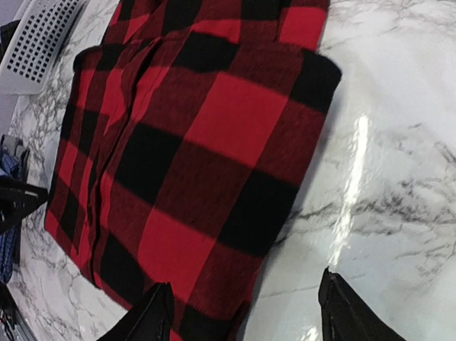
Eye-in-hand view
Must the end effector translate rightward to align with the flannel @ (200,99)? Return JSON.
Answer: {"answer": false}
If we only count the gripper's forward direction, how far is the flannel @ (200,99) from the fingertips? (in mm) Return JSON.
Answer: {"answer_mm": 76}
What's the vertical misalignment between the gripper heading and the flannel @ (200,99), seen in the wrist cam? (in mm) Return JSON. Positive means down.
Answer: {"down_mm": -58}
